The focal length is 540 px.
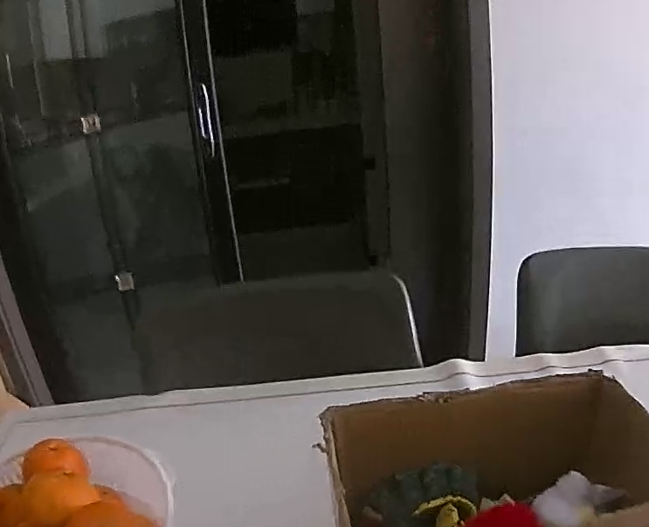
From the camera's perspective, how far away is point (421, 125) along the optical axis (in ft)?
5.262

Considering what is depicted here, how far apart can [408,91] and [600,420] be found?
4.424 feet

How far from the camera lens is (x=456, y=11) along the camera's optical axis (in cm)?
135.5

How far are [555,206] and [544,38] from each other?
49.2 cm

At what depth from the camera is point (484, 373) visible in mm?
656

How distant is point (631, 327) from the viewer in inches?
28.51

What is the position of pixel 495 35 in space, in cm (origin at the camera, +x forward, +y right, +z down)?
(129.1, 43.5, -62.7)

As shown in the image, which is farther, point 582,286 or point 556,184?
point 556,184

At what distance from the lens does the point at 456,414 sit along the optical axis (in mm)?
379

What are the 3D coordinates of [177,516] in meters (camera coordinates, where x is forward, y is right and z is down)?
(0.470, -0.148, 0.243)

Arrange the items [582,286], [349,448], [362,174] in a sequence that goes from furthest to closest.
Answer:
1. [362,174]
2. [582,286]
3. [349,448]

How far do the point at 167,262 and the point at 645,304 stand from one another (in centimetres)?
129.7

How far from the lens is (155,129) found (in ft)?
4.751

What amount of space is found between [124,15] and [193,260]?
0.770 meters

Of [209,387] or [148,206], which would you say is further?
[148,206]

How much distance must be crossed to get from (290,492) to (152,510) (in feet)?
0.457

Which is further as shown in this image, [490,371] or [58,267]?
[58,267]

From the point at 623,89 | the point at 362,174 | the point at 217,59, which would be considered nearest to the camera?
the point at 623,89

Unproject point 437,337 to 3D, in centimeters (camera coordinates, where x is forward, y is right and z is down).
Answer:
(186.9, 40.0, 25.6)

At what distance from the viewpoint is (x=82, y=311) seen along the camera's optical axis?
5.345ft

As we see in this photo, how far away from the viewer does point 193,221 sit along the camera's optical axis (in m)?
1.549

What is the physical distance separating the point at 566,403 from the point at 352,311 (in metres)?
0.343

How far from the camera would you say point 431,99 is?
1575 millimetres
